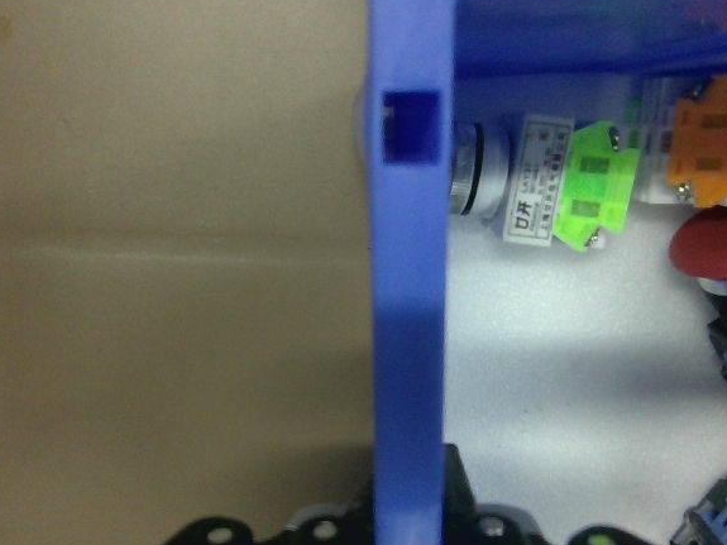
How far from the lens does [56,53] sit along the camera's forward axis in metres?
0.195

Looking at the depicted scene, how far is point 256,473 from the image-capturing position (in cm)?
24.2

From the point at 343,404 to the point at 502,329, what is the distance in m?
0.067

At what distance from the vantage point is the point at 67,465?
245 millimetres

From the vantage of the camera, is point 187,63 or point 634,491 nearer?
point 187,63

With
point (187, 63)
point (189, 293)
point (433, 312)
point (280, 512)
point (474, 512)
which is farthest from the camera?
point (280, 512)

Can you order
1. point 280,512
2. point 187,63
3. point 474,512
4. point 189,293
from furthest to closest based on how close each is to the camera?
point 280,512 > point 189,293 > point 187,63 > point 474,512

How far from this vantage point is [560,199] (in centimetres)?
16.9

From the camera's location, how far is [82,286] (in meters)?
0.217

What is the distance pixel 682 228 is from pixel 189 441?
7.95 inches

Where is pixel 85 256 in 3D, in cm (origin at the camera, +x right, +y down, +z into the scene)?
(-10.0, -0.6, 21.3)

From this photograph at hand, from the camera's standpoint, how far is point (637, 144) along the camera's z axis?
0.572ft

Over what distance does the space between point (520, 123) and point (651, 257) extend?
0.079 meters

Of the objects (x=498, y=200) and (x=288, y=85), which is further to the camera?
(x=288, y=85)

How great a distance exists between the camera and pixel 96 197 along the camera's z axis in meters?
0.207

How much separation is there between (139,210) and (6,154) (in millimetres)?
48

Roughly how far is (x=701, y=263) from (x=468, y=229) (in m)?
0.074

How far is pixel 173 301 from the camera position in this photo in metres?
0.219

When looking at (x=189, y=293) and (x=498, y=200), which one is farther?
(x=189, y=293)

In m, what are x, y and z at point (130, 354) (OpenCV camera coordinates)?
(-0.090, 0.032, 0.228)

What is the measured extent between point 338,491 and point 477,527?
0.135 meters

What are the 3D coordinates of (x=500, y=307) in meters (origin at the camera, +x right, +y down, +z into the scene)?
(0.050, 0.013, 0.213)

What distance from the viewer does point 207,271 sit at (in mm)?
215
